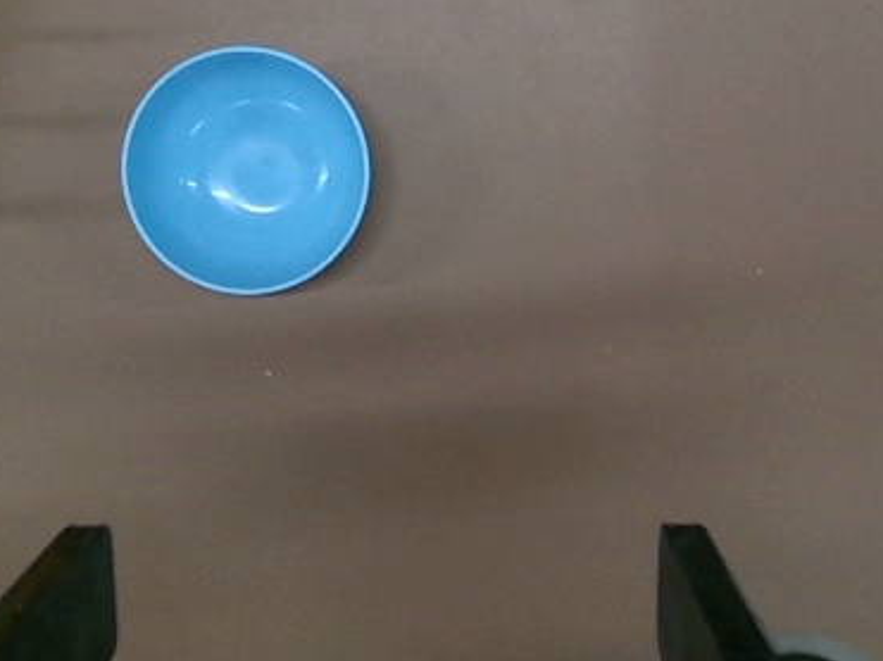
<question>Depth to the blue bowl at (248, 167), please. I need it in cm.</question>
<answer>approximately 53.5 cm</answer>
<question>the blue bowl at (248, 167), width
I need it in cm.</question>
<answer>approximately 13.6 cm</answer>
